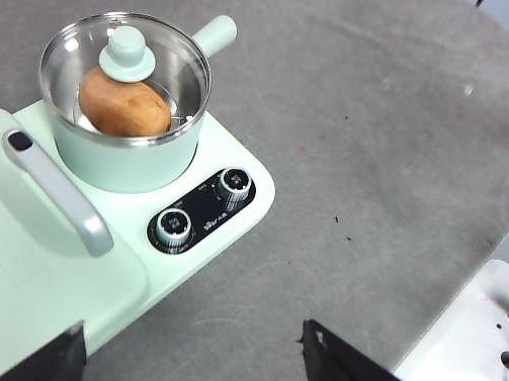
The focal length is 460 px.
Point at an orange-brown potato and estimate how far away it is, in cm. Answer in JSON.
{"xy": [120, 109], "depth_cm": 42.1}
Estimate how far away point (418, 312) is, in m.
0.515
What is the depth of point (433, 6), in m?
0.767
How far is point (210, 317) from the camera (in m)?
0.483
